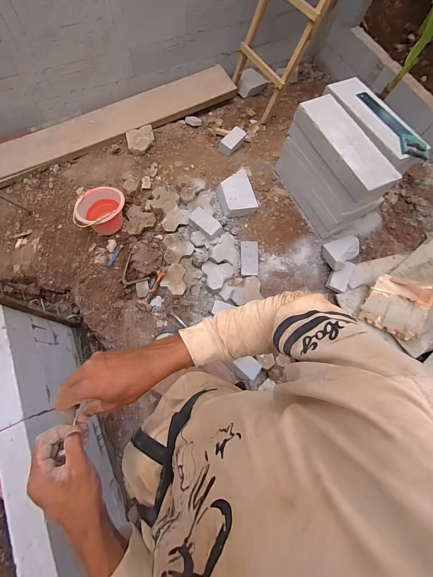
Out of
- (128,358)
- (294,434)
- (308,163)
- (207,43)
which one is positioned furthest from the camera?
(207,43)

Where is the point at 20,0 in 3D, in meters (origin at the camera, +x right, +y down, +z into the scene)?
(-1.073, -1.575, 1.187)

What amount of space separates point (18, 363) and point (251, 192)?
143.7 centimetres

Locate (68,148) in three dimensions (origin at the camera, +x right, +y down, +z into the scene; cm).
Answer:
(-111.2, -105.4, 179.4)

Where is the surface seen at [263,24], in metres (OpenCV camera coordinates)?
(0.346, -2.011, 1.817)

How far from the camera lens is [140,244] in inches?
61.99

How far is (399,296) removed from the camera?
159.6 cm

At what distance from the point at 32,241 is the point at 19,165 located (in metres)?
0.601

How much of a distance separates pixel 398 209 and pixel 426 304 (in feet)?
2.590

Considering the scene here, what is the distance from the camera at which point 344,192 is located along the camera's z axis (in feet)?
4.413

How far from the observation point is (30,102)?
1611 mm

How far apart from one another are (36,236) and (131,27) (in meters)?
1.516

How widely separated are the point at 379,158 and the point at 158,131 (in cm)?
148.7

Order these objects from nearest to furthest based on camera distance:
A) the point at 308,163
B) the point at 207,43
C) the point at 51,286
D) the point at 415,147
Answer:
the point at 415,147 < the point at 308,163 < the point at 51,286 < the point at 207,43

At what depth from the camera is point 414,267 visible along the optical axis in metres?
1.762

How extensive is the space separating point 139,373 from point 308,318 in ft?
0.752

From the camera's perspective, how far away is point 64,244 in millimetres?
1619

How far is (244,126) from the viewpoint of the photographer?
6.427ft

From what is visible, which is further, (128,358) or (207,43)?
(207,43)

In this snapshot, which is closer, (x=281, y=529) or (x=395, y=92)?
(x=281, y=529)

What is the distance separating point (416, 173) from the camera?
6.281 feet

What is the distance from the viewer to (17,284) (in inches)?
63.10

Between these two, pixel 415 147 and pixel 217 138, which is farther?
pixel 217 138
